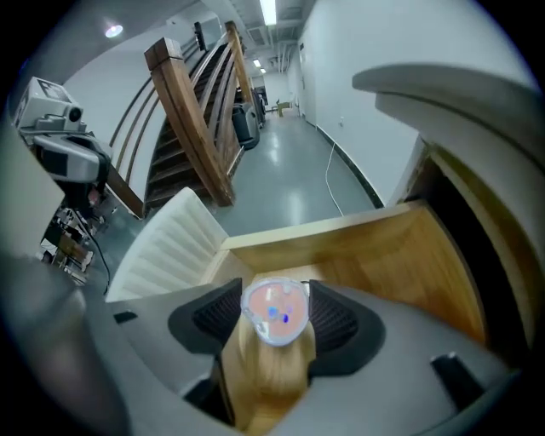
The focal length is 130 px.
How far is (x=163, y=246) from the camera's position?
0.081 m

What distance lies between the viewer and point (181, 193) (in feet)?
0.315

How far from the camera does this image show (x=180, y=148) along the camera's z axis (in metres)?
1.303

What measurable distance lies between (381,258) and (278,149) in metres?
1.993

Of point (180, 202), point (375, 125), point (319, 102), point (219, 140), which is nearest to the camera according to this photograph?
point (180, 202)

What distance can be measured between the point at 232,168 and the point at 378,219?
1616 millimetres

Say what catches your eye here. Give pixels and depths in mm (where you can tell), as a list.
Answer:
- wooden staircase [192, 129]: 607 mm
- compact [274, 312]

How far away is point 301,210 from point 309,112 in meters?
2.956

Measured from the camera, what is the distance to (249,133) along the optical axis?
1800mm

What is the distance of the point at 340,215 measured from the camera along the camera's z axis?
0.893 m

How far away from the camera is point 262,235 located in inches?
5.52

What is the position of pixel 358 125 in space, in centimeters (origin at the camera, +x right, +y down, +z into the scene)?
(73.5, -84.2, 90.3)

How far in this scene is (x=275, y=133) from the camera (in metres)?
2.407

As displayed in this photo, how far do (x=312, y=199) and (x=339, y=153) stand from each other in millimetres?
917

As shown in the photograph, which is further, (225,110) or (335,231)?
(225,110)

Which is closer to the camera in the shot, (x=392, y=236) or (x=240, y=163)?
(x=392, y=236)

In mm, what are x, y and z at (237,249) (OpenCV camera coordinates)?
(-45, 35, 139)

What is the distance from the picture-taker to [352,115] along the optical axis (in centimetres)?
93.3
